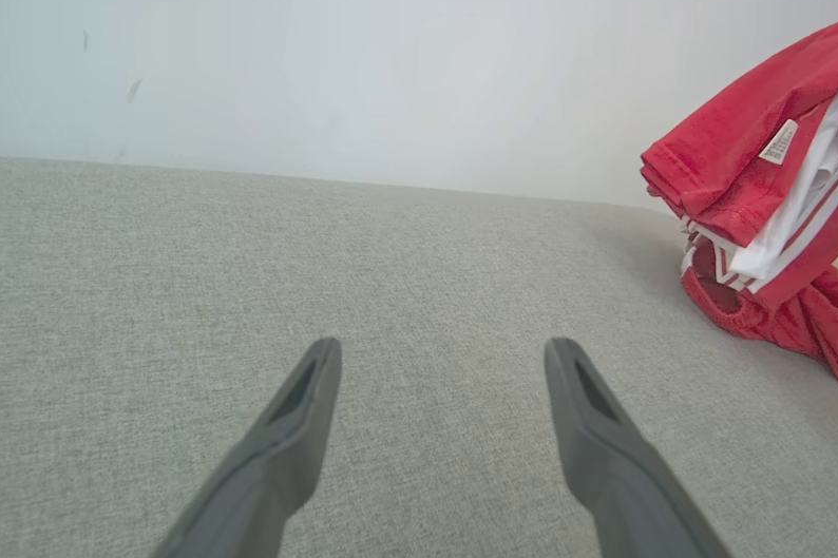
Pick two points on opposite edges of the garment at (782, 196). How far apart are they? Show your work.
Real span: about 20.8 cm
Edge pixels: (741, 335), (835, 24)
Apparent span = sqrt((835 - 741)^2 + (335 - 24)^2) = 325 px
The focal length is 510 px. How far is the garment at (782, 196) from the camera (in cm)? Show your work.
Distance = focal length * real span / apparent span = 510 * 20.8 / 325 = 32.6 cm
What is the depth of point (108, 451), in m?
0.17
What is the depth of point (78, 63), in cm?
37.2
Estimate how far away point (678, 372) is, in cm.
31.1
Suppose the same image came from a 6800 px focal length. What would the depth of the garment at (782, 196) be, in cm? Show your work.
Distance = focal length * real span / apparent span = 6800 * 20.8 / 325 = 435.2 cm
